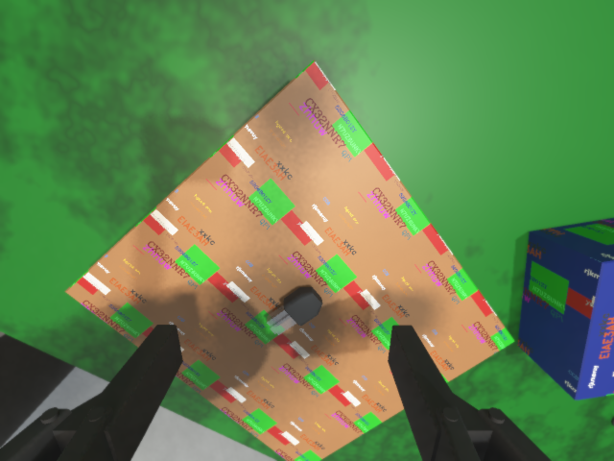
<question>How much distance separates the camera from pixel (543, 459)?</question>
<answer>Approx. 8.2 cm.</answer>
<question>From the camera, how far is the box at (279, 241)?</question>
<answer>Approx. 16.4 cm.</answer>
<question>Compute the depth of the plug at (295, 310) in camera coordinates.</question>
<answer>Approx. 16.5 cm.</answer>
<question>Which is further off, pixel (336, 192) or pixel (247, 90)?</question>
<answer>Pixel (247, 90).</answer>
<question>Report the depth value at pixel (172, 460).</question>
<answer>Approx. 47.1 cm.</answer>
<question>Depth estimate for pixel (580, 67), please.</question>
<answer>Approx. 18.6 cm.</answer>
